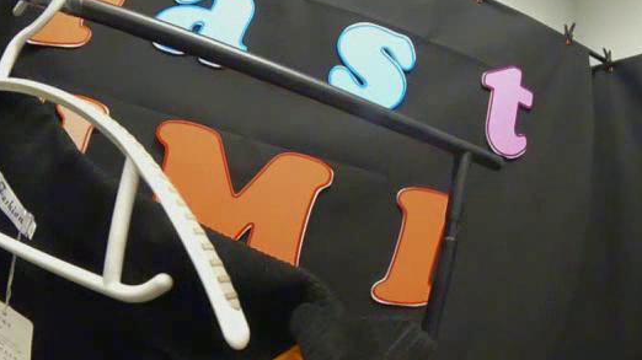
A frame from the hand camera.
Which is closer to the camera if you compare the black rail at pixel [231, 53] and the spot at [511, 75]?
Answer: the black rail at pixel [231, 53]
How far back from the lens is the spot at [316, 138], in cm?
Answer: 82.9 cm
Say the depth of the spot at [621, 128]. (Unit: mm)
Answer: 923 mm
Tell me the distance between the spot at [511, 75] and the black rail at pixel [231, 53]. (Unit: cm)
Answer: 91.6 cm
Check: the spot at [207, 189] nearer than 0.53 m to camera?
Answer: no
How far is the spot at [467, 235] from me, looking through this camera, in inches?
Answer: 33.8 in
